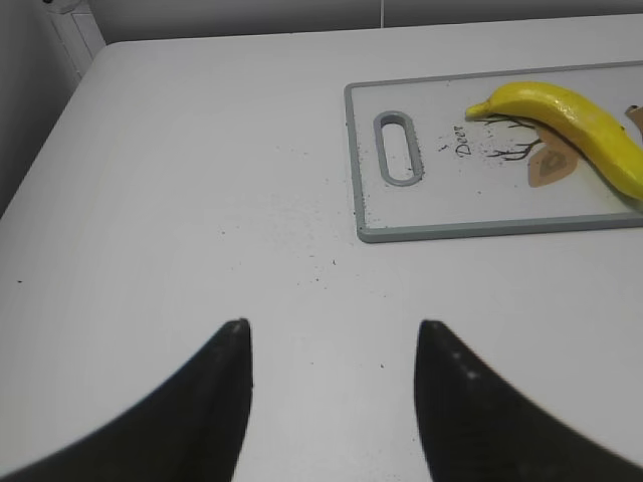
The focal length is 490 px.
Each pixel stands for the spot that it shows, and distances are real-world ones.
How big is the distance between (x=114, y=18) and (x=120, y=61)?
0.281 ft

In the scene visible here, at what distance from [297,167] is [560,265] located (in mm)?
251

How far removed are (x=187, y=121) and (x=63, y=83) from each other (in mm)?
236

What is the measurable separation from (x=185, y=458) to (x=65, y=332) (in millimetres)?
367

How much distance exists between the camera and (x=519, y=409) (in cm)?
8.0

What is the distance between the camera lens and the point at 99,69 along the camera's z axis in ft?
2.08

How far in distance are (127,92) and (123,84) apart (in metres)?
0.02

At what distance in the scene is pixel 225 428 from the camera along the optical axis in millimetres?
96

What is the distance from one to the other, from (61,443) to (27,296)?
137mm

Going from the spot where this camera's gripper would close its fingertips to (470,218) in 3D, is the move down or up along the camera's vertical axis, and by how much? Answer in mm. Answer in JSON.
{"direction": "up", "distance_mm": 39}

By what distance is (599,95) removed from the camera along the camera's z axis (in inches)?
20.68

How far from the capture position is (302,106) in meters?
0.56

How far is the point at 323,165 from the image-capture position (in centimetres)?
49.1

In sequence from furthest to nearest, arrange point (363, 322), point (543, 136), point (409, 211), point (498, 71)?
point (498, 71)
point (543, 136)
point (409, 211)
point (363, 322)

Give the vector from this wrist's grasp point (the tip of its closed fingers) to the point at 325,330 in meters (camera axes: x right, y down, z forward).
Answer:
(-0.002, 0.047, 0.252)

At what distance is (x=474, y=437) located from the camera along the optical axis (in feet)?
0.26

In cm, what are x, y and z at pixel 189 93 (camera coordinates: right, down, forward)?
(-16.0, -15.6, 58.5)

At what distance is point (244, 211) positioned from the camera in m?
0.46

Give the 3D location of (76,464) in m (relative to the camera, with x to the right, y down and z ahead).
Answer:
(-0.031, 0.030, 0.063)

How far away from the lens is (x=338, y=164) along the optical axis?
490 mm

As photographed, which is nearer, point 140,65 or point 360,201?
point 360,201

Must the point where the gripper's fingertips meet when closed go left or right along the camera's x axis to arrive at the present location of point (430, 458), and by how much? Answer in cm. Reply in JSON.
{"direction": "right", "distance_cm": 2.0}

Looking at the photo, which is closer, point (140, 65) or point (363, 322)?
point (363, 322)

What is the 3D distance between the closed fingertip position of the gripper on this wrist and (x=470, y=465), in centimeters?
4.5

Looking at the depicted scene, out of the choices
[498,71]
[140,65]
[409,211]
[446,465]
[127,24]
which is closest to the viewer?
[446,465]

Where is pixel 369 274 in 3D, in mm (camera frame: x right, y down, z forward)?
(36, 40, 402)

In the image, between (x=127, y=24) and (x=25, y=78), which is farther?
(x=127, y=24)
